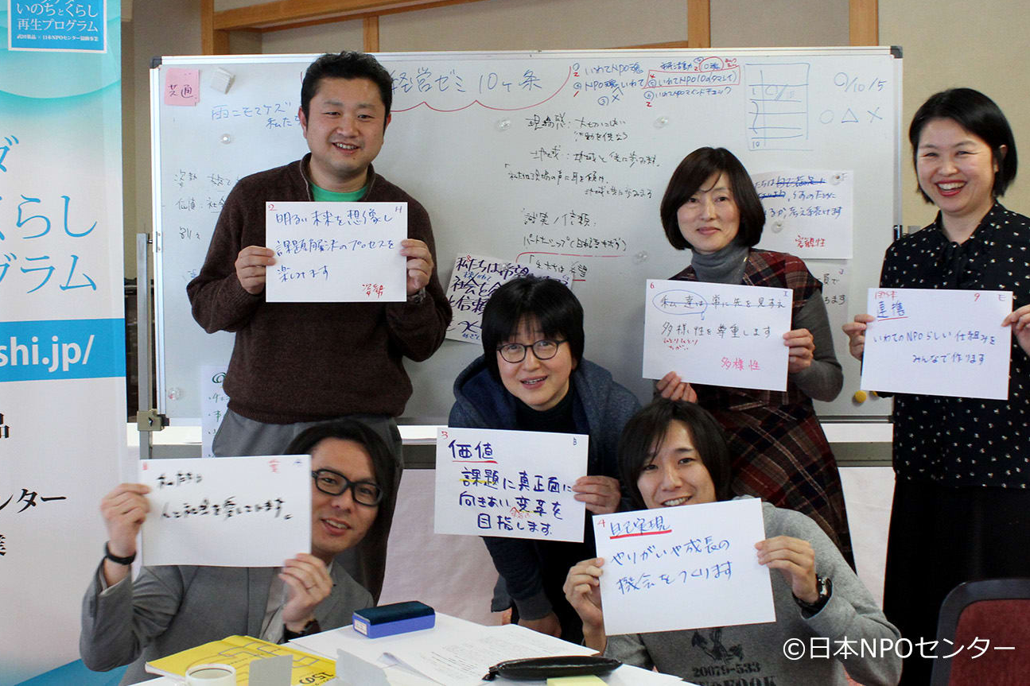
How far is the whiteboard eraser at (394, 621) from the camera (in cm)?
135.9
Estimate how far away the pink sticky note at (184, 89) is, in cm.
274.8
